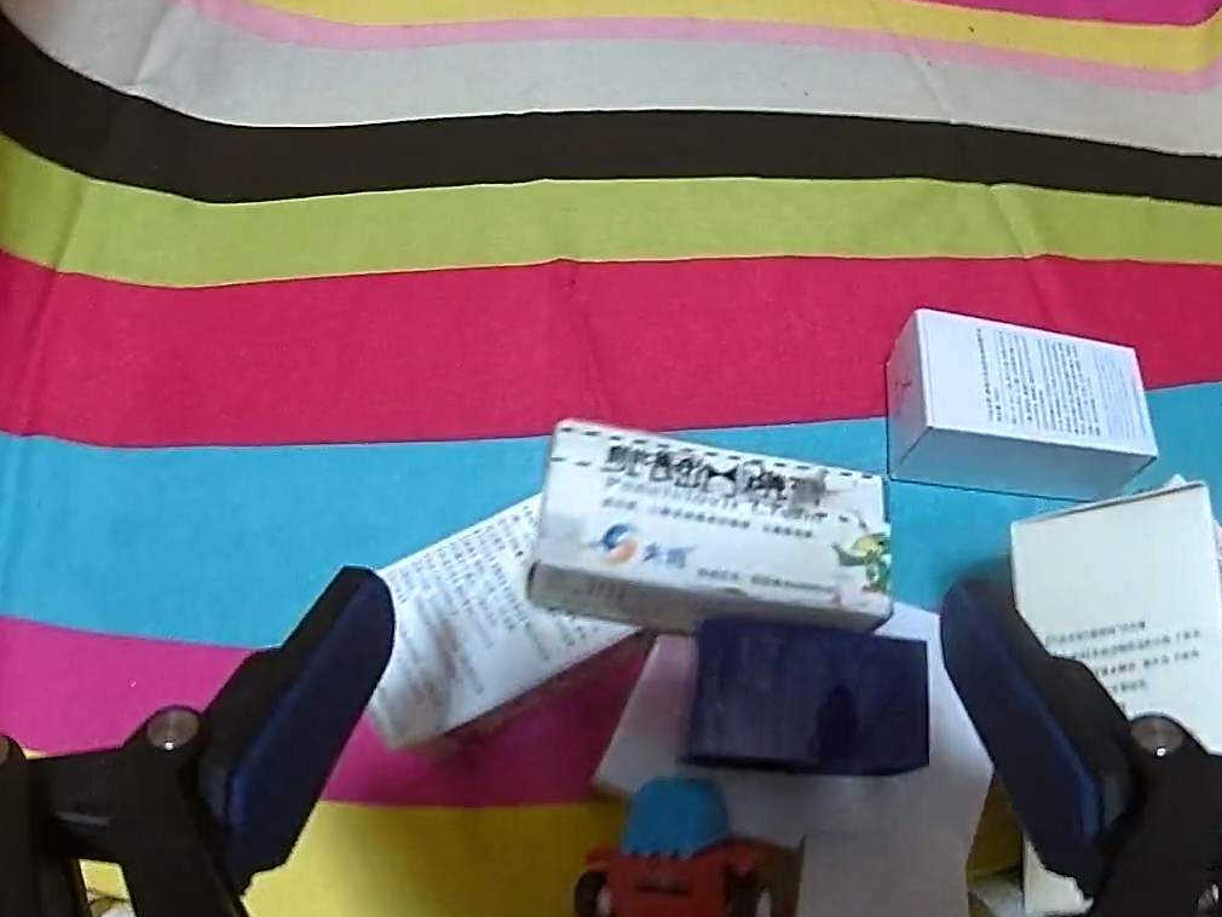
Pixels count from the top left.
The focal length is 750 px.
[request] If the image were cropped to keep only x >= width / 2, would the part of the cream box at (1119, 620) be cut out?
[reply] no
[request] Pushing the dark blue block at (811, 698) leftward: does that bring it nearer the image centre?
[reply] yes
